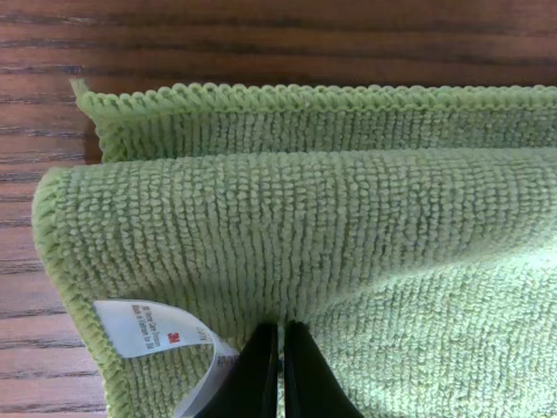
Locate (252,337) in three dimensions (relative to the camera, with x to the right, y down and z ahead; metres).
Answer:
(-0.006, 0.028, 0.082)

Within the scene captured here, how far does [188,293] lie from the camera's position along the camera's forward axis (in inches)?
3.06

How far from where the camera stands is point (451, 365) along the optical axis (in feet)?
0.322

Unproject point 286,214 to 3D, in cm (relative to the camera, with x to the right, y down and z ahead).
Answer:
(0.1, 0.1, 7.1)

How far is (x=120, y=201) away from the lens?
6.8cm

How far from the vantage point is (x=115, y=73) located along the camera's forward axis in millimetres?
75

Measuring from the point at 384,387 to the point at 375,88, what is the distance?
0.075 meters

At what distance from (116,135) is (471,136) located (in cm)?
7.4

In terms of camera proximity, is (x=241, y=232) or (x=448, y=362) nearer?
(x=241, y=232)

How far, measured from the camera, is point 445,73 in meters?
0.078

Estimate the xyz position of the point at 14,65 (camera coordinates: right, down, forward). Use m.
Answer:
(-0.051, -0.028, 0.073)

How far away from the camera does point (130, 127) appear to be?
7.3cm

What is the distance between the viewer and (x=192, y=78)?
0.075 m

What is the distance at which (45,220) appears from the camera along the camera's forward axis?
2.64 inches

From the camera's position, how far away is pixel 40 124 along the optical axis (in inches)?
3.01

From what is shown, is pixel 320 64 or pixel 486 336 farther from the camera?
pixel 486 336

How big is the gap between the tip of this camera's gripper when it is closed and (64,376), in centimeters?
5.5

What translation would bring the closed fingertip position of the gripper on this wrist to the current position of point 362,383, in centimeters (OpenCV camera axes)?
(2.3, 1.1, 0.1)

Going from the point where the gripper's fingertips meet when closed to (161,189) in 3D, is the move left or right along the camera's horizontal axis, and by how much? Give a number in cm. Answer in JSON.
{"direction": "left", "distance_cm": 2.0}

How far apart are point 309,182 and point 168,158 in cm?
2.9

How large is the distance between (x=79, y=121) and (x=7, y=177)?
2.0 cm

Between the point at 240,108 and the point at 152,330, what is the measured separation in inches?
2.02
